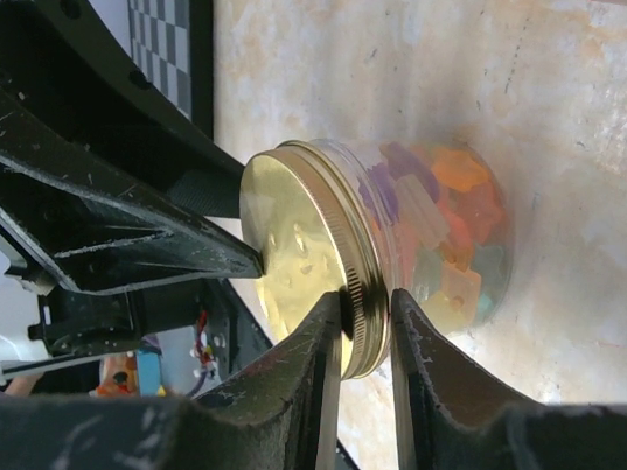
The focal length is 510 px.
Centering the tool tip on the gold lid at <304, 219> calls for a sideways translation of 20 millimeters left.
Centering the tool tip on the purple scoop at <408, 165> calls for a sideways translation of 13 millimeters right.
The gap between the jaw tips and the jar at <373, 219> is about 23 millimeters.
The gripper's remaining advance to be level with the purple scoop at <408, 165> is 45 millimeters.
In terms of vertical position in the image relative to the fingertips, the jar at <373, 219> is further up.
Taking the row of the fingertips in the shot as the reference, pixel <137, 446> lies below it.
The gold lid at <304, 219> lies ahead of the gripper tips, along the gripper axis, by 24 millimeters.
